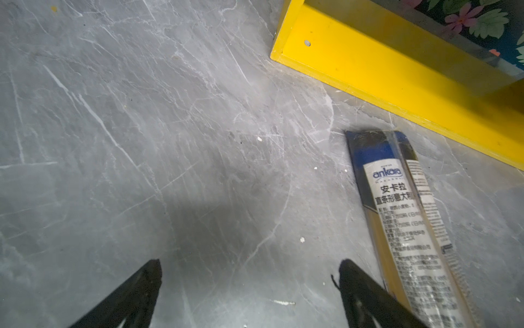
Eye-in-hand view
* **the navy bag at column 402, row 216 fingertip range (m):** 0.166
